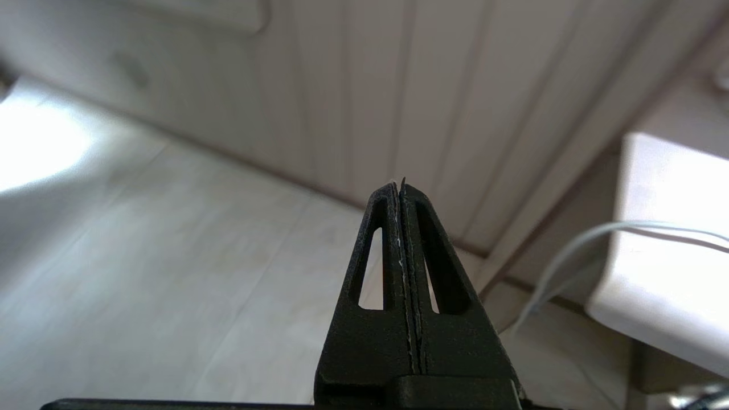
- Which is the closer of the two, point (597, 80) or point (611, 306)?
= point (611, 306)
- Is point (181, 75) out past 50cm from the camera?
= Yes
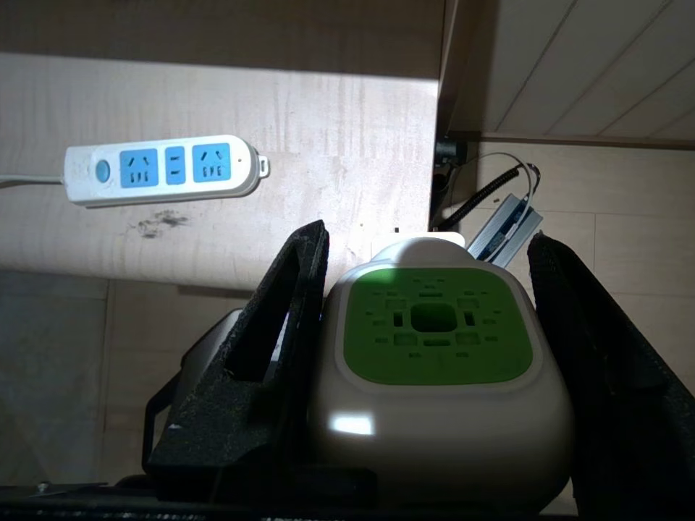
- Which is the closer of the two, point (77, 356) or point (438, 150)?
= point (438, 150)
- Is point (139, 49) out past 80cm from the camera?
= No
